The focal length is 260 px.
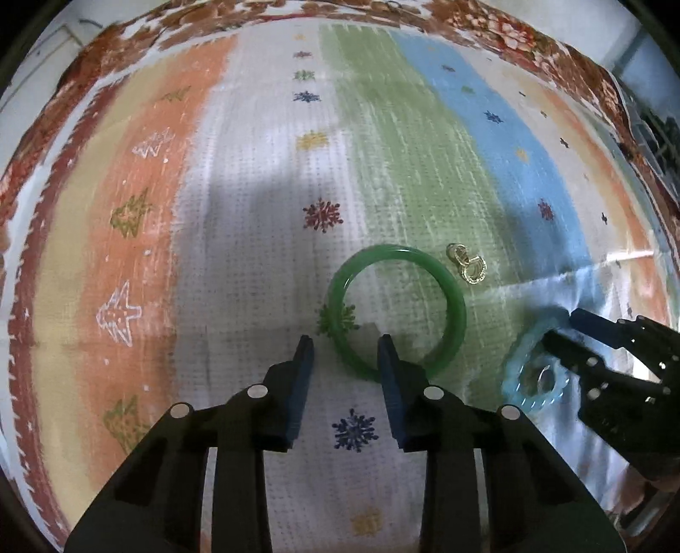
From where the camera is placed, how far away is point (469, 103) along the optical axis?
0.21 m

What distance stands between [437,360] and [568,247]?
0.538 ft

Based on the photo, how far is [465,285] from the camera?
0.14 m

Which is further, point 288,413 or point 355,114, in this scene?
point 355,114

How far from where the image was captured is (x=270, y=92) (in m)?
0.18

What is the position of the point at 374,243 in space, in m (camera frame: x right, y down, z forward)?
(0.016, -0.021, 0.143)

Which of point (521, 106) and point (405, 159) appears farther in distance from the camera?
point (521, 106)

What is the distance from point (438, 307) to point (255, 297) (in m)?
0.10

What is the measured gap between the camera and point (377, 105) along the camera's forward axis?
0.601 feet

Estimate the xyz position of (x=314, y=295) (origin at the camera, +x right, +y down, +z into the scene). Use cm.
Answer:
(-1.5, 0.7, 13.1)

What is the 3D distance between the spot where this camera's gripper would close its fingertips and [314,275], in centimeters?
4.1

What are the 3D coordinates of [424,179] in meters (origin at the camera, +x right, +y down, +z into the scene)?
(0.054, -0.068, 0.161)

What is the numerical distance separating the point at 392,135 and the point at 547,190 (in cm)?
15.6

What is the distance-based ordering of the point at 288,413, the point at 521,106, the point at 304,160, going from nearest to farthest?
the point at 288,413 < the point at 304,160 < the point at 521,106

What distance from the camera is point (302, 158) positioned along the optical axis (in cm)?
15.5

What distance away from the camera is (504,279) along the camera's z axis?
146 mm

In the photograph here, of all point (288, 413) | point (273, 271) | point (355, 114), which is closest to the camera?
point (288, 413)

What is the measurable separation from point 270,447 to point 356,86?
0.859 ft

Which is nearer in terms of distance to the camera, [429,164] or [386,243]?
[386,243]

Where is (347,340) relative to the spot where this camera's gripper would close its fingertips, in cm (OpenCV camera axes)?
(0.1, -0.5, -0.4)

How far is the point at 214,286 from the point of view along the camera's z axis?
4.93 inches

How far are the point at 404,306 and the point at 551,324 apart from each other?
117 mm

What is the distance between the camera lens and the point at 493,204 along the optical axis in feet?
0.54

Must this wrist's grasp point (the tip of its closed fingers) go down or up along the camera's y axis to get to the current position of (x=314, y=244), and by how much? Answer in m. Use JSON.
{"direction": "up", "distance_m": 0.054}

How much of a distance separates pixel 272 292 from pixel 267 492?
0.345 ft

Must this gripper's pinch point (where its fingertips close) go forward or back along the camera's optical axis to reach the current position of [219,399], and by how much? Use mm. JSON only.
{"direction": "back", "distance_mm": 23}

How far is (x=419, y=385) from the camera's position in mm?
83
